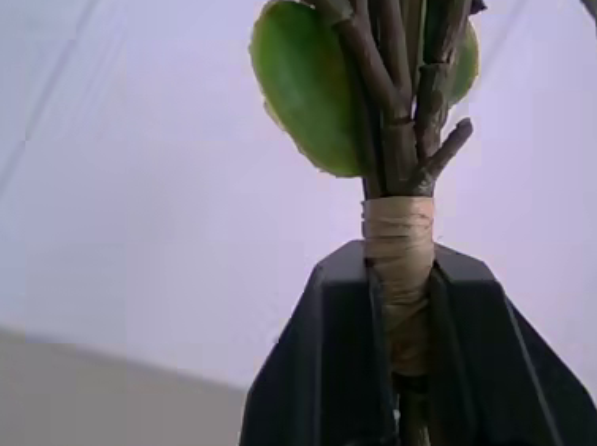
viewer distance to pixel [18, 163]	54.7 cm
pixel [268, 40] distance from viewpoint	9.4 cm
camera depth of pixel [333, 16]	9.1 cm
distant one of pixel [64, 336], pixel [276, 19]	Pixel [64, 336]
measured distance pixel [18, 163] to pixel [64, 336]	17.4 cm
